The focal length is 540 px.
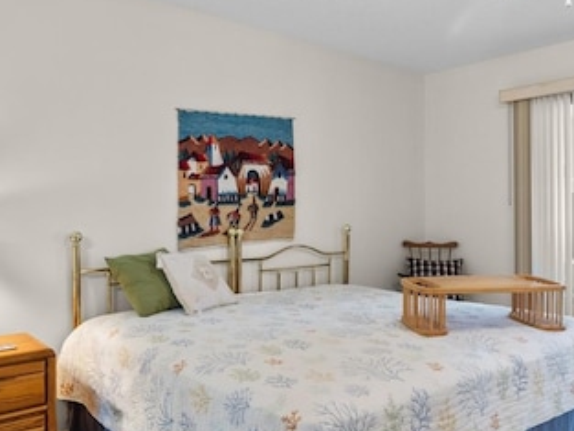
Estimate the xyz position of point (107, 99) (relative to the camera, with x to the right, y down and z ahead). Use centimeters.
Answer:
(-104, -67, 329)

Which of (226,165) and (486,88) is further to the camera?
(486,88)

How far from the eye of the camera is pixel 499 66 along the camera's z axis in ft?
14.9

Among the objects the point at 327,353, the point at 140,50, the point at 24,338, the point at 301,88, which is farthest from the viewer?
the point at 301,88

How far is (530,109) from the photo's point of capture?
4.33 m

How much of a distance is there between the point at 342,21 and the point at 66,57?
1767 millimetres

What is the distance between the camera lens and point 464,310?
2.93 m

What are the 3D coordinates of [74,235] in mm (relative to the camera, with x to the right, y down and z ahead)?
(-1183, 117, 3143)

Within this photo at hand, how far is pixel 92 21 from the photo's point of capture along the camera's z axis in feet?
10.6

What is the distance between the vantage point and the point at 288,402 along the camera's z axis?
166cm

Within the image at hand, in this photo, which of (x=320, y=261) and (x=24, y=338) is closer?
(x=24, y=338)

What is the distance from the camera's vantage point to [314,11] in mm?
3585

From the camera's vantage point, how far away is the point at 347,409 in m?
1.63

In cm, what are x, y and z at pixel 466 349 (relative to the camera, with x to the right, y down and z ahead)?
(75, 56, 220)

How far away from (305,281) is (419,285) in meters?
1.70

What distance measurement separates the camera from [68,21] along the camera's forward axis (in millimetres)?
3165

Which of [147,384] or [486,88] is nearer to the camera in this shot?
[147,384]

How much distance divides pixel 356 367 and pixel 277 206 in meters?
2.16

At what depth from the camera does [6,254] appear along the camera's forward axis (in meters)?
2.95

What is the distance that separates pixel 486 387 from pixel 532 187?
9.04ft

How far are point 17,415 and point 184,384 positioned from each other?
92cm

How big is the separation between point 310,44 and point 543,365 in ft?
9.76

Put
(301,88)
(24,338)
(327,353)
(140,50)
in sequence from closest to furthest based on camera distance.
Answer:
1. (327,353)
2. (24,338)
3. (140,50)
4. (301,88)
